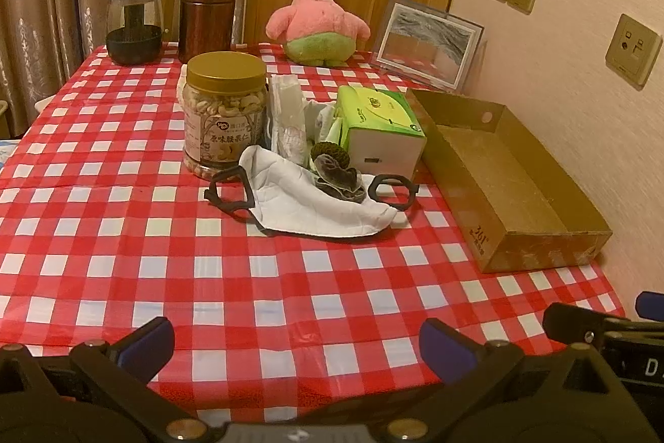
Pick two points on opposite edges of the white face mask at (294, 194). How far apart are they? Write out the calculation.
True size ≈ 20.1 cm
Edge pixels: (215, 177), (394, 216)
Apparent size = sqrt((394 - 215)^2 + (216 - 177)^2) = 183 px
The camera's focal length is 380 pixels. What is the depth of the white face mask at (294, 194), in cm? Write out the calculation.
Depth = focal length * true size / apparent size = 380 * 20.1 / 183 = 41.7 cm
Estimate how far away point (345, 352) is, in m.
0.314
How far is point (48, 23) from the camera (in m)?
1.332
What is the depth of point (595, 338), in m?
0.119
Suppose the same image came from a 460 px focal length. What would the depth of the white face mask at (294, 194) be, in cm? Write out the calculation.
Depth = focal length * true size / apparent size = 460 * 20.1 / 183 = 50.5 cm
